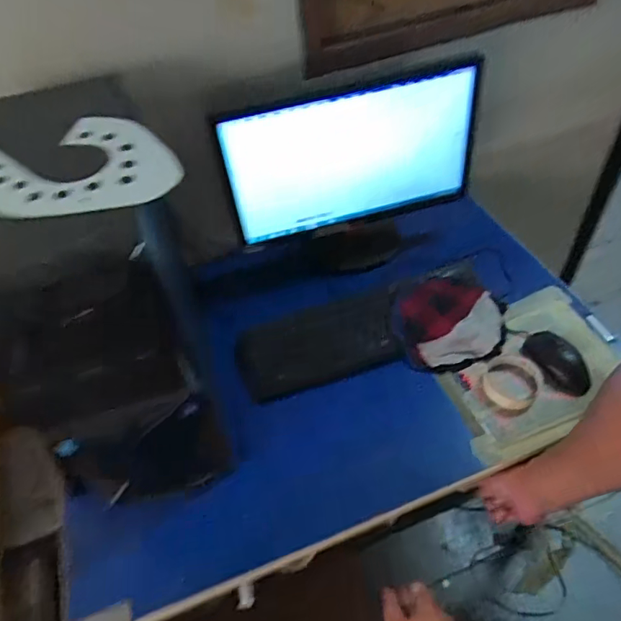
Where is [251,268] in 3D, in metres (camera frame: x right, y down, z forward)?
(-0.114, -0.081, 0.958)

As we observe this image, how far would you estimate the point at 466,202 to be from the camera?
0.985m

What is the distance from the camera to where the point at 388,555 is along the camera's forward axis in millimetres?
1364

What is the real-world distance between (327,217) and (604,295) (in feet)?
5.037

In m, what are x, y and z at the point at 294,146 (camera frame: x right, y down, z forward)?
(-0.026, -0.263, 0.802)

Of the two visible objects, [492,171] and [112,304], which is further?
[492,171]

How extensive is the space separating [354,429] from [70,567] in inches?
17.92

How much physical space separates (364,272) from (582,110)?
0.717 metres

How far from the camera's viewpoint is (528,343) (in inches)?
32.51

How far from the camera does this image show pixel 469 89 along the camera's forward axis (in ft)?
2.754

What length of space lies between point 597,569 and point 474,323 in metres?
0.934

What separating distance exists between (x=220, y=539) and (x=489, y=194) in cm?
95.7

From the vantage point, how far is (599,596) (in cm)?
126.6

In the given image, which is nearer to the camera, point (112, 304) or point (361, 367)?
point (112, 304)

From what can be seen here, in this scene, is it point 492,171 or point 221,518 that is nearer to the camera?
point 221,518

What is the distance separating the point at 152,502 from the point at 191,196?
465 mm

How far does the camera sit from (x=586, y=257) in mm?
1969

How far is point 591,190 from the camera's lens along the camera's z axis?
57.58 inches

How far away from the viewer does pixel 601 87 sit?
1187 mm

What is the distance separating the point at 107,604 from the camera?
0.674 metres

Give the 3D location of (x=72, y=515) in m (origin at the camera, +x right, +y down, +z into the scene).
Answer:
(-0.322, 0.277, 0.677)

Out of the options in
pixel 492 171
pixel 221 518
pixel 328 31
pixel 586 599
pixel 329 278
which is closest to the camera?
pixel 221 518

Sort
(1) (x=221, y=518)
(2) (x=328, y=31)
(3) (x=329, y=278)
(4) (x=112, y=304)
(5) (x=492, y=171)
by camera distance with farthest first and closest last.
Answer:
(5) (x=492, y=171), (3) (x=329, y=278), (2) (x=328, y=31), (1) (x=221, y=518), (4) (x=112, y=304)
